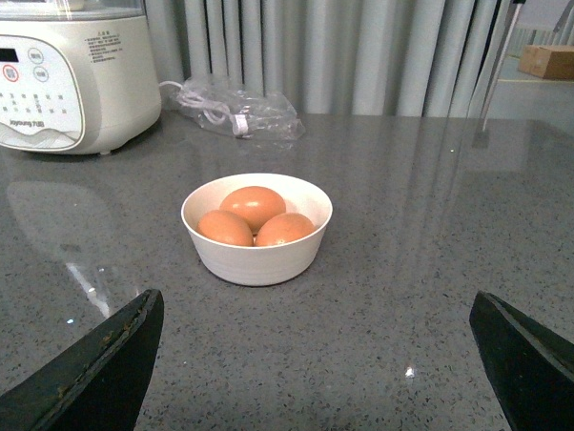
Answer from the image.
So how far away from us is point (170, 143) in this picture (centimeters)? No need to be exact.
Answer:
56 cm
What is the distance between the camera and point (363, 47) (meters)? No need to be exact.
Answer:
0.67 m
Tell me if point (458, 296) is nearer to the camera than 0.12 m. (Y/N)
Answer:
N
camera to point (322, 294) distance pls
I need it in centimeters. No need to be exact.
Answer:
29 cm
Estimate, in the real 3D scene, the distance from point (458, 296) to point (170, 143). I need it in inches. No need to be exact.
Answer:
17 in
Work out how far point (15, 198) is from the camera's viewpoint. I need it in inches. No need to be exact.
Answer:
16 in
